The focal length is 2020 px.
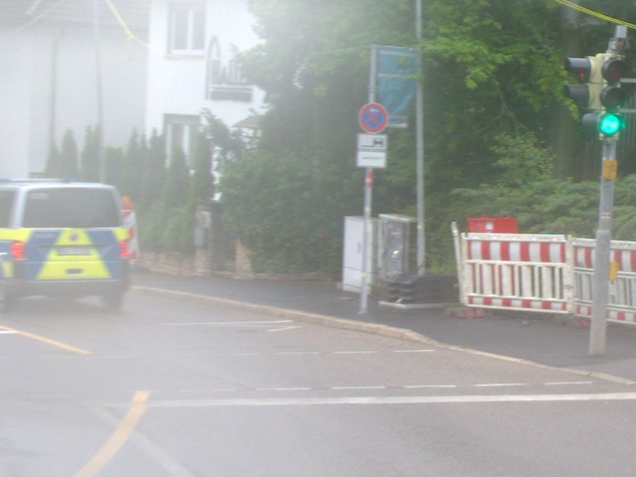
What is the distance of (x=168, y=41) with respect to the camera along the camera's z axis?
48.0 meters

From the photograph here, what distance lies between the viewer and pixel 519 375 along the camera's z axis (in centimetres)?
1984

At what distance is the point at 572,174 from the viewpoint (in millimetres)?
30459

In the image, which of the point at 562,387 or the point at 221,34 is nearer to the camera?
the point at 562,387

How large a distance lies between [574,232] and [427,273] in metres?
4.74

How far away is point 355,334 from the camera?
2538cm

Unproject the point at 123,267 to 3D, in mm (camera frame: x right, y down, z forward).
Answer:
(-2804, 419, 29122)

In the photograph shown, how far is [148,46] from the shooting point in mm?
55063

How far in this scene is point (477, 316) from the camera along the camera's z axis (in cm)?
2659

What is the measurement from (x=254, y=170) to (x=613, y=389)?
61.7 feet

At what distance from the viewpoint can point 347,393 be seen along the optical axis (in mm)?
17670

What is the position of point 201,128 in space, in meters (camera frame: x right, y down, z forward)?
(-2.67, -2.52, 46.45)

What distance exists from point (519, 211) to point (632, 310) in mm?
3841

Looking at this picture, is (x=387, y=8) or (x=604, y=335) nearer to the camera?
(x=604, y=335)

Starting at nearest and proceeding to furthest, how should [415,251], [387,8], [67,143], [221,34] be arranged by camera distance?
1. [387,8]
2. [415,251]
3. [221,34]
4. [67,143]

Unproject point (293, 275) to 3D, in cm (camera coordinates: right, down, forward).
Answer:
(-44, 66, 3677)

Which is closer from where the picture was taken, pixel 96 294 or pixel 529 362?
pixel 529 362

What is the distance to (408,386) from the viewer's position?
731 inches

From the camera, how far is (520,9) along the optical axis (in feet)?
99.1

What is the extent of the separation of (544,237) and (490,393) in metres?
7.99

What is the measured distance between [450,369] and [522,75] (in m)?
10.9

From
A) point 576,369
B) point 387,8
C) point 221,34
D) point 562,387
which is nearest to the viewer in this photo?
point 562,387

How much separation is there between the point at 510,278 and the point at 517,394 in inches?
350
